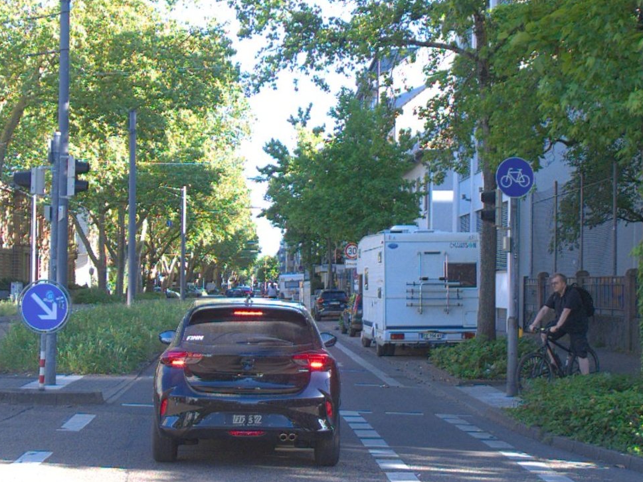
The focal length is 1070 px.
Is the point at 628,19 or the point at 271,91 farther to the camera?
the point at 271,91

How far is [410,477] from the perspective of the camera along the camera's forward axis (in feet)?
30.4

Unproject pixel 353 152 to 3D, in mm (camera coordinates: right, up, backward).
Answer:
(1266, 3435, -43743)

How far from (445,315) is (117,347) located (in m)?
8.16

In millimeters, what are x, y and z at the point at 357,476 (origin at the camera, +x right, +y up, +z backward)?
(311, -1975, -9418)

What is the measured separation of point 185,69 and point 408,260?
77.3 feet

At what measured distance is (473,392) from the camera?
1781 centimetres

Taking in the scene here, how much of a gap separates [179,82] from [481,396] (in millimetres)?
30705

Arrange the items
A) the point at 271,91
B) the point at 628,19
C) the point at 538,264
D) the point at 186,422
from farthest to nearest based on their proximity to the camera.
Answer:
the point at 538,264 > the point at 271,91 > the point at 628,19 > the point at 186,422

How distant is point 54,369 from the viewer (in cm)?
1606

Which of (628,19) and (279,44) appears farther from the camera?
(279,44)

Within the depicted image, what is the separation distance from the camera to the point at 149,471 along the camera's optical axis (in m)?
9.20

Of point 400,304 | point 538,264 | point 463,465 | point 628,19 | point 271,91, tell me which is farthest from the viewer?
point 538,264

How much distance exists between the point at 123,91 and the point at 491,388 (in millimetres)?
29639

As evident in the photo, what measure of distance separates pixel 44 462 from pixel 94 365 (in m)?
9.09

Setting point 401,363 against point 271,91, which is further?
point 401,363

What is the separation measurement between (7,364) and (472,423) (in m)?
8.67

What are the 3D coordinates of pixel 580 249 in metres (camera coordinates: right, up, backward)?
(7.52, -0.24, -31.55)

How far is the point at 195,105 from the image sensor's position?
147 ft

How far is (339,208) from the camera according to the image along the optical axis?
41877 mm

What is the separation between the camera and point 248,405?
28.7 feet

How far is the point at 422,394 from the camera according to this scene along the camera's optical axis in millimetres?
17624

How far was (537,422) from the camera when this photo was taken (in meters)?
12.7
